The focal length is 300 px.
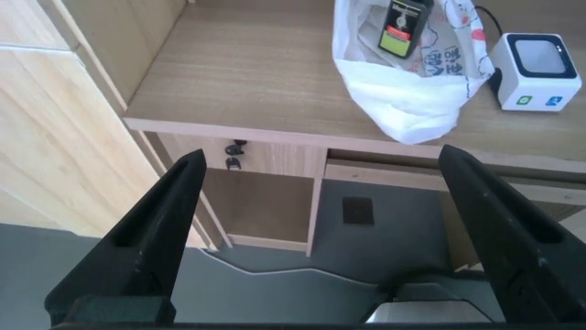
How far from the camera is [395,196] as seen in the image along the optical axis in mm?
1196

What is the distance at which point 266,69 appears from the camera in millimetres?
523

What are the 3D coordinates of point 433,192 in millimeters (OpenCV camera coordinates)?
(570, 87, 1219)

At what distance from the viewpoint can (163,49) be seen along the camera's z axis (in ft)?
1.800

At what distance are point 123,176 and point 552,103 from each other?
30.97 inches

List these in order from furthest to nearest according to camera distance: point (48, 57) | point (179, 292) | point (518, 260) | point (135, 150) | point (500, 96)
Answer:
point (179, 292)
point (135, 150)
point (500, 96)
point (48, 57)
point (518, 260)

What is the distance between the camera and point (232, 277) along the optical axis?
1036mm

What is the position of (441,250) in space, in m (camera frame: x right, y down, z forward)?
(0.537, 0.289, 1.085)

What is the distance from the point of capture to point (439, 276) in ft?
3.404

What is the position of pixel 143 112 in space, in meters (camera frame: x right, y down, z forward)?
(-0.233, -0.090, 0.465)

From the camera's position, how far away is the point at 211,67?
0.524 meters

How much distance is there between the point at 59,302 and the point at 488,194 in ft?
0.401

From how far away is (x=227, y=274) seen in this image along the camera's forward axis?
104.2cm

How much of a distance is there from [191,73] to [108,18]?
0.452ft

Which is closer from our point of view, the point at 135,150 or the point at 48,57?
the point at 48,57

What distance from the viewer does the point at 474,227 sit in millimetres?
105

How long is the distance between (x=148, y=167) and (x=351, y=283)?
75.8 centimetres

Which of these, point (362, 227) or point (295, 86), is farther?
point (362, 227)

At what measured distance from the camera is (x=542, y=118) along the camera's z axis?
0.475 meters

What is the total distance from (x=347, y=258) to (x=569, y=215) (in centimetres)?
62.7

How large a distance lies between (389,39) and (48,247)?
4.304 ft

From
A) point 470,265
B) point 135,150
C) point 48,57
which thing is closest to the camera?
point 48,57
